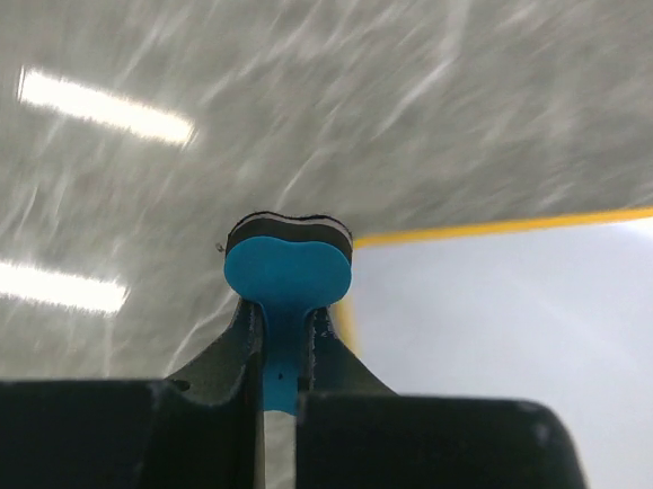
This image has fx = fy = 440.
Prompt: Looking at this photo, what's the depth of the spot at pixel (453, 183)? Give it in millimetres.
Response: 348 mm

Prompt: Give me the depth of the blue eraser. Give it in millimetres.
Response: 121 mm

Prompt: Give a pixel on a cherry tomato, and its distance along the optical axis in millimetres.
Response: There isn't a cherry tomato in this view.

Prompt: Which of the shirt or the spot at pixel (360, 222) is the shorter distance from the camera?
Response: The camera can't see the shirt from here.

